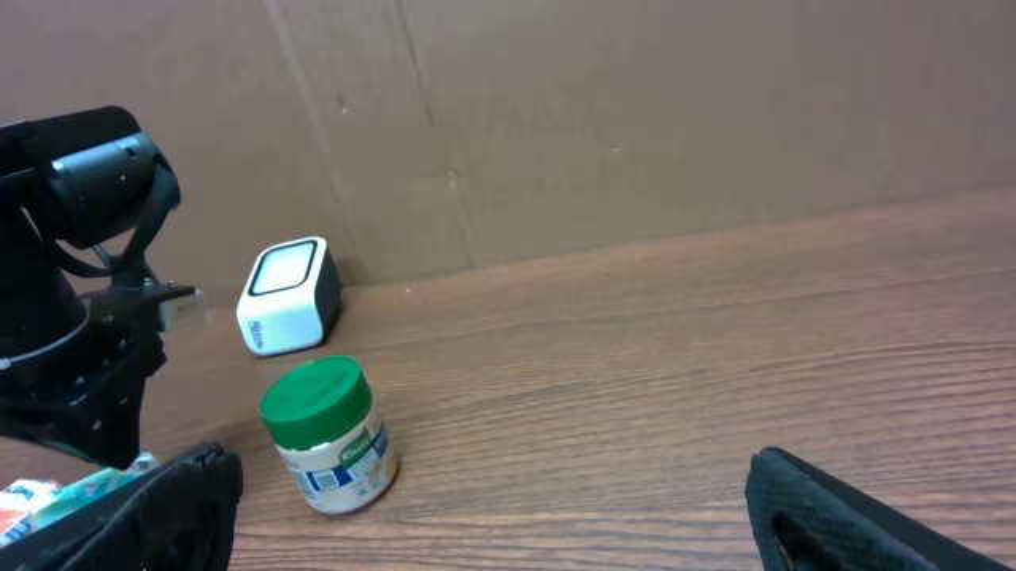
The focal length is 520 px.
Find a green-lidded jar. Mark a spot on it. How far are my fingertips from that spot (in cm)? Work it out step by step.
Where the fingertips would meet: pixel (502, 472), depth ≈ 9.5 cm
Green-lidded jar: pixel (319, 411), depth ≈ 30.2 cm
Ahead = object depth - fingertip depth = 30.2 - 9.5 = 20.7 cm
Right of the fingertips ≈ -10.8 cm
Down from the fingertips ≈ 4.1 cm
Distance = sqrt(ahead^2 + right^2 + down^2) = sqrt(20.7^2 + (-10.8)^2 + 4.1^2) = 23.7 cm
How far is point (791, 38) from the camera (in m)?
0.497
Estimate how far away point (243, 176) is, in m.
0.649
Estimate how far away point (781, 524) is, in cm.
8.4
